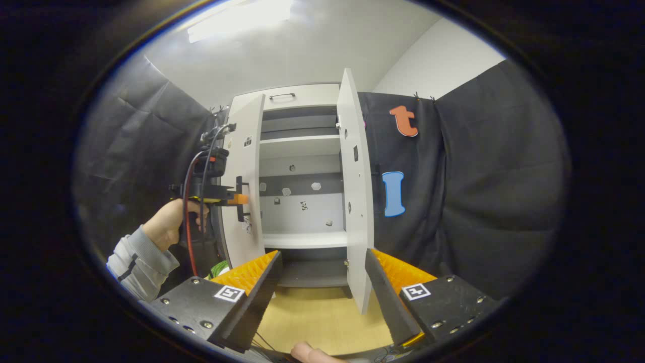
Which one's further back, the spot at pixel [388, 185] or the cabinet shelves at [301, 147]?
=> The spot at pixel [388, 185]
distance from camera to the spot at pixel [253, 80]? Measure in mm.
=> 1283 mm
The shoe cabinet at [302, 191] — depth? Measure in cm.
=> 76.6 cm
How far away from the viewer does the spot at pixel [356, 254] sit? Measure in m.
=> 0.386 m
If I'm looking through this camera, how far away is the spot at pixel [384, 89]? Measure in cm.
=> 138.2 cm
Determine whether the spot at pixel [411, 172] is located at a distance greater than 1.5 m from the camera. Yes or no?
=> No
